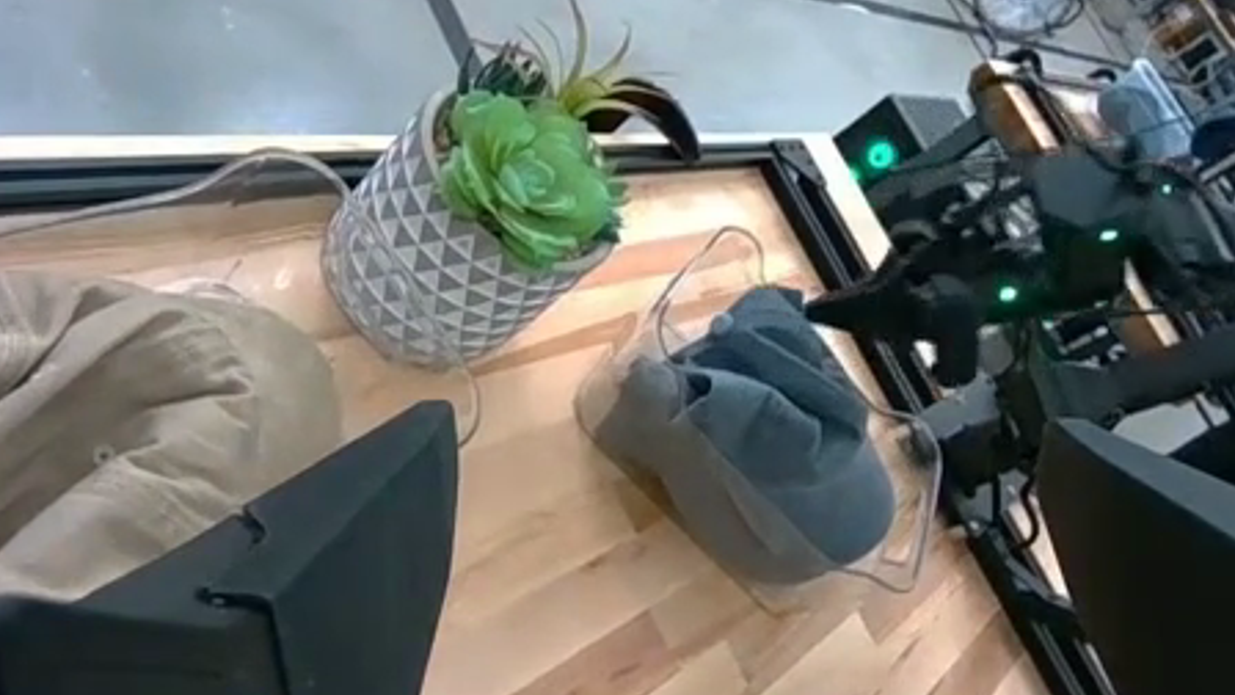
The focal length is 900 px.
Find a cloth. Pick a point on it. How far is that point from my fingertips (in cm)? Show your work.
Where the fingertips would meet: at (799, 465), depth ≈ 11.0 cm
Cloth: at (740, 415), depth ≈ 57.3 cm
Forward = object depth − fingertip depth = 57.3 − 11.0 = 46.3 cm
Right of the fingertips ≈ 0.5 cm
Down from the fingertips ≈ 4.9 cm
Distance = √(forward² + right² + down²) = √(46.3² + 0.5² + 4.9²) = 46.6 cm
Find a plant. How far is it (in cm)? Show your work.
Pixel: (530, 186)
Edges: (443, 171), (621, 194)
Size in pixels = √((621 − 443)² + (194 − 171)²) = 179 px
True size ≈ 9.9 cm
Depth = focal length × true size / size in pixels = 900 × 9.9 / 179 = 49.8 cm
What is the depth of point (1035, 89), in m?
2.011
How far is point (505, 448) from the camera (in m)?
0.571
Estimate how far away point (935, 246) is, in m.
0.599
